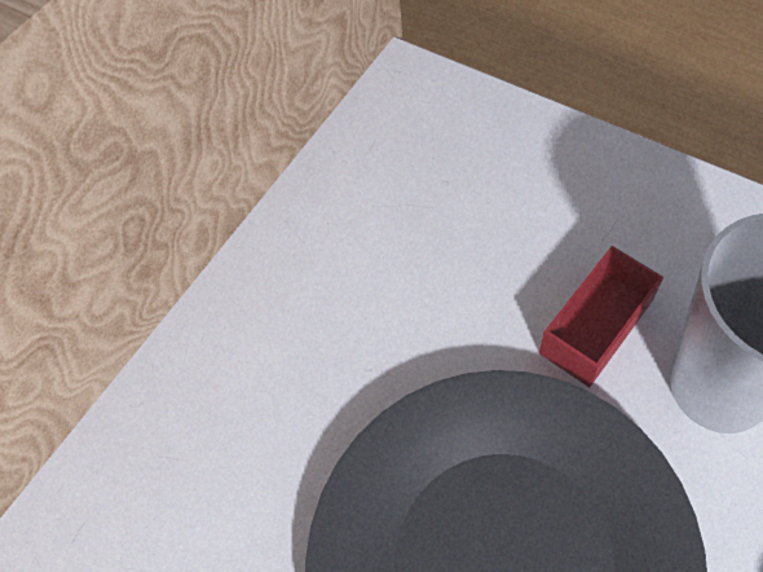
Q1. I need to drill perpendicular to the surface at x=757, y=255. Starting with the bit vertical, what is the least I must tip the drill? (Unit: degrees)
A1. Approximately 84 deg.

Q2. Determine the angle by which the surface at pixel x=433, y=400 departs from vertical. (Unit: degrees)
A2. Approximately 68 deg.

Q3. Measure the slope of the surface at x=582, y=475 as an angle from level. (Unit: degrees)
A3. Approximately 22 deg.

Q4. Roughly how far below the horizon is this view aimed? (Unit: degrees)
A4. Approximately 61 deg.

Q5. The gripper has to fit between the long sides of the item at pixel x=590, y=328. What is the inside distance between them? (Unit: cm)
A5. Approximately 3 cm.

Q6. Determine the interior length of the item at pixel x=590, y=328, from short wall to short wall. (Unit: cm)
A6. Approximately 7 cm.

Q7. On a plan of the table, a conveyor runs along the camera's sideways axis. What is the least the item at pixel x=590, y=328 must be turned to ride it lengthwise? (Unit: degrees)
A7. Approximately 50 deg.

